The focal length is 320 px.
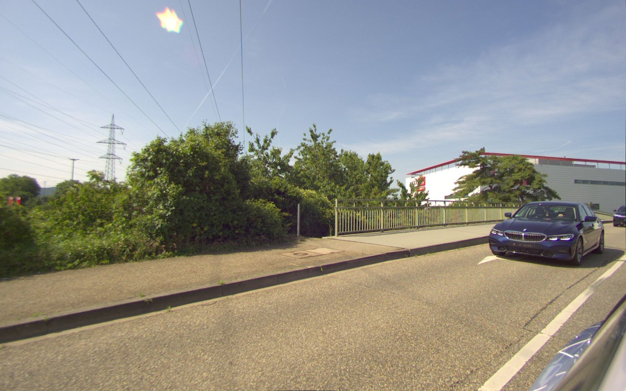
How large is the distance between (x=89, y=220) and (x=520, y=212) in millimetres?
11365

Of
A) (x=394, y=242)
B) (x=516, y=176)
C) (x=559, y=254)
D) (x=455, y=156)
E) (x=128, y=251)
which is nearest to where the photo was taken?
(x=128, y=251)

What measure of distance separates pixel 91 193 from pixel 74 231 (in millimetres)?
1395

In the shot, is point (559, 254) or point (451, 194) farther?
point (451, 194)

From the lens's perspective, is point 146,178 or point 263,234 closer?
point 146,178

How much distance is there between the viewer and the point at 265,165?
16731mm

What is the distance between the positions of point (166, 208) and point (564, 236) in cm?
900

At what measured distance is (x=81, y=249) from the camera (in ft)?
20.4

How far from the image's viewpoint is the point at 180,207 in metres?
7.37

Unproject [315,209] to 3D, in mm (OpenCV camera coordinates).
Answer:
(230, 640, 12064)

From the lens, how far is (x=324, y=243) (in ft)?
29.1

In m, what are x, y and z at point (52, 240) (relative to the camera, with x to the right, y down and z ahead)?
(-5.47, 1.00, 6.90)

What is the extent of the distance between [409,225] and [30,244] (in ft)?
46.3

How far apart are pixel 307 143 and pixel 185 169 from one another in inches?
627

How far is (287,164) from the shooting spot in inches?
647

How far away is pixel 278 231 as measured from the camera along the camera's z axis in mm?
9124

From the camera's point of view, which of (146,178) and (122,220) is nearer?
(122,220)

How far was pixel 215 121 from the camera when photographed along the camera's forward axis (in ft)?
36.8

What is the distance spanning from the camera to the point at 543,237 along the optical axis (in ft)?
24.1

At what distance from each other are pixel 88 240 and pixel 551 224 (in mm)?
10353

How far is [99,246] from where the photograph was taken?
6361 millimetres

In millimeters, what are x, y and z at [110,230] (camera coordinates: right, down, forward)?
(-4430, 837, 7240)

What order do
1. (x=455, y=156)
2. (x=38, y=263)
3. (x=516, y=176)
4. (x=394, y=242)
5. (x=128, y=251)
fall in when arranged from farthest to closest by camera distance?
(x=455, y=156), (x=516, y=176), (x=394, y=242), (x=128, y=251), (x=38, y=263)
